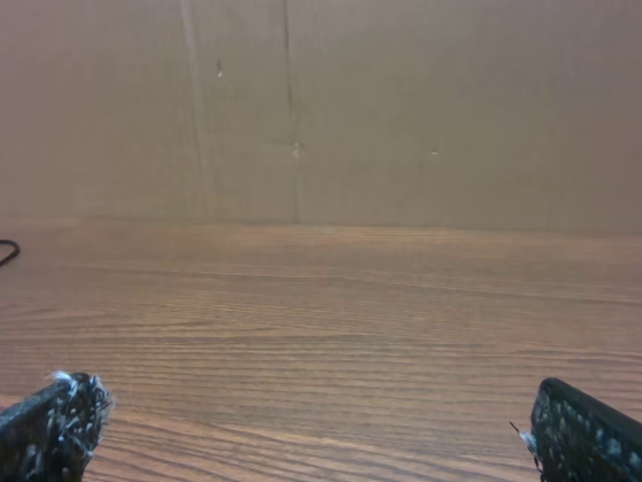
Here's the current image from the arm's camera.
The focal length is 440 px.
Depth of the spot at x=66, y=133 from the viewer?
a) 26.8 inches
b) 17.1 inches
a)
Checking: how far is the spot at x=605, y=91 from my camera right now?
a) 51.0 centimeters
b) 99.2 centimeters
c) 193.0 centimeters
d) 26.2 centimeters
a)
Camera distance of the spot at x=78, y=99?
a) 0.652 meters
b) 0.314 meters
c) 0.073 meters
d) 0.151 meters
a)
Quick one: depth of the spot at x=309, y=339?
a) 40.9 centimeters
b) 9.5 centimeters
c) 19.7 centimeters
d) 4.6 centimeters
a)
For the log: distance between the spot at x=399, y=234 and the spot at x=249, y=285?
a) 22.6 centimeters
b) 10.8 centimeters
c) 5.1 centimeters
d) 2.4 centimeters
a)
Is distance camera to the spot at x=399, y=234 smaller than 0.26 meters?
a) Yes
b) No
b)
